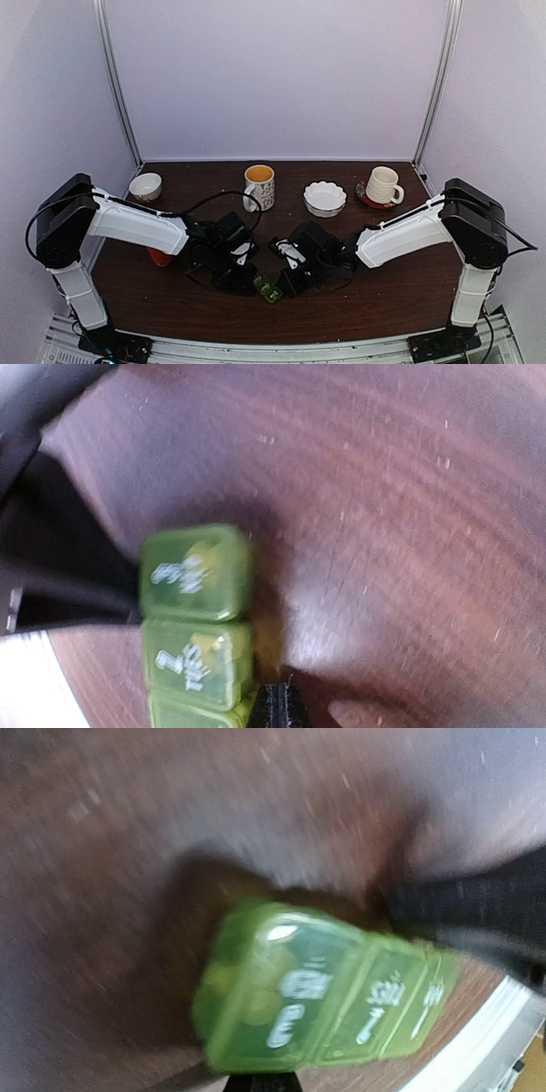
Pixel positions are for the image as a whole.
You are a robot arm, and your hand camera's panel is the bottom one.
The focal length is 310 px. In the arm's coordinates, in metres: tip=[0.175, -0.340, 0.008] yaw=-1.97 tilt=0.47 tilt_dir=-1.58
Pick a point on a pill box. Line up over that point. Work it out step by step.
Pill box: at (324, 998)
Where the gripper would land: (260, 1048)
Gap right in the image ≈ 0.005 m
Gap up in the image ≈ 0.036 m
Image right, in the arm's axes = (cos(yaw), sin(yaw)) = (cos(-1.97), sin(-1.97)) = (-0.389, -0.921)
Image up, in the arm's axes = (-sin(yaw), cos(yaw)) = (0.921, -0.389)
Move = gap right * image right + gap up * image up = 0.005 * (-0.389, -0.921) + 0.036 * (0.921, -0.389) = (0.031, -0.019) m
Target = tip + move = (0.175, -0.340) + (0.031, -0.019) = (0.206, -0.359) m
Distance to move = sqrt(0.031^2 + (-0.019)^2) = 0.036 m
Lined up to begin with (within 0.02 m)? 0.036 >= 0.02, so no
